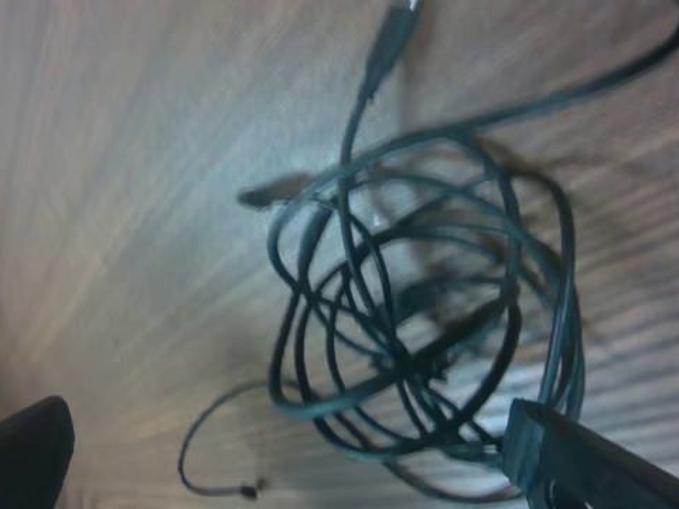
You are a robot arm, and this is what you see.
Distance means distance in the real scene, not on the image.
How far off is pixel column 604, row 358 from pixel column 94, row 368? Round it. Say it as you would aloud.
Answer:
forty-seven centimetres
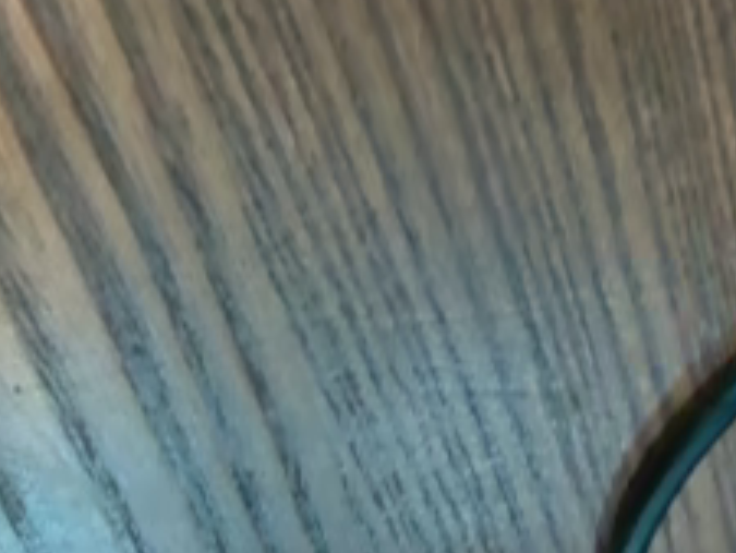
How far off is pixel column 678, row 387 from pixel column 377, row 423? Round it. Say it as you would aloud.
Answer:
three centimetres
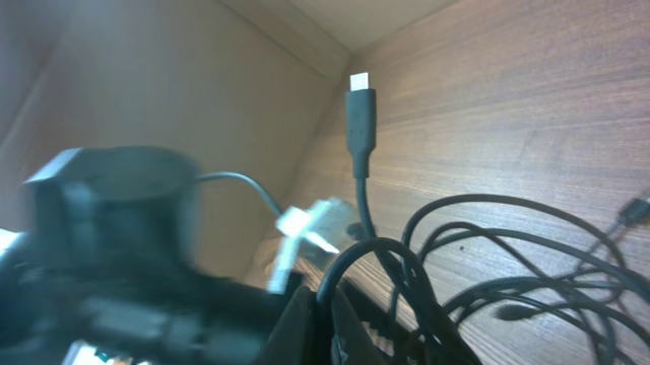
How far off is pixel column 571, row 242 from pixel column 479, row 210? Round it. Say it as you would aloud.
Answer:
ten centimetres
